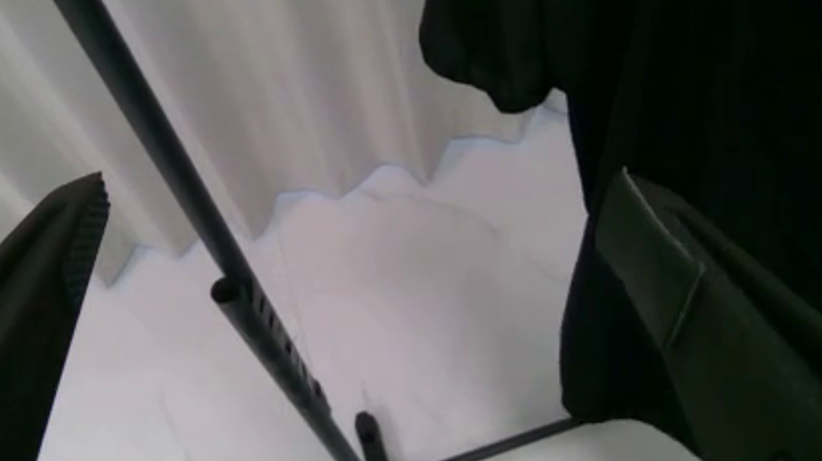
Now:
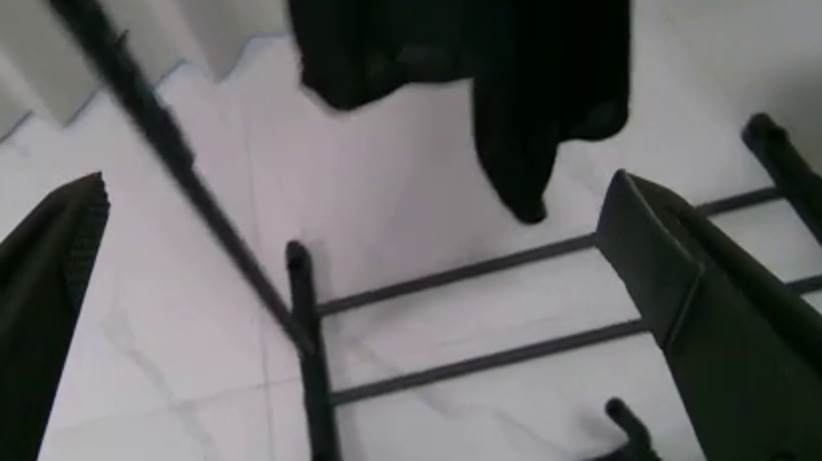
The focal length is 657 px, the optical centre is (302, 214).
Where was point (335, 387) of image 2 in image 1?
out of view
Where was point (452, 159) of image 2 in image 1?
[495, 317]
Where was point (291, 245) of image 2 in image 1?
[360, 417]
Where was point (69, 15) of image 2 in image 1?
[271, 352]
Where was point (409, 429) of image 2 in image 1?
out of view
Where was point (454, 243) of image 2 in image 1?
[511, 405]
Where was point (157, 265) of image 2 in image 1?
[228, 436]
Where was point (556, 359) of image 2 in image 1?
out of view
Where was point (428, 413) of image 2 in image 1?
out of view
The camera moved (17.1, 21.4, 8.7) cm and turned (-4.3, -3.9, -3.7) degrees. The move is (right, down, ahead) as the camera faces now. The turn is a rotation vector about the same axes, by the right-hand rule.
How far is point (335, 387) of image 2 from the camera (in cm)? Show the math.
Match in image 1: out of view, so can't triangulate
Estimated depth ~ 89.6 cm
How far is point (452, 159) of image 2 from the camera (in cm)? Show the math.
Match in image 1: (495, 317)
Lens distortion: small
With the camera's turn undone = (495, 317) rotated by (4.3, 3.9, 3.7) degrees = (537, 283)
Parallax in y = 283 - 159 = 124 px
Pixels from centre = 283 - 214 = 69 px
Depth = (focal length * move down - pixels from centre * move ahead) / parallax = (657 * 21.4 - 69 * 8.7) / 124 = (14059.8 - 600.3) / 124 = 13459.5 / 124 = 108.5 cm
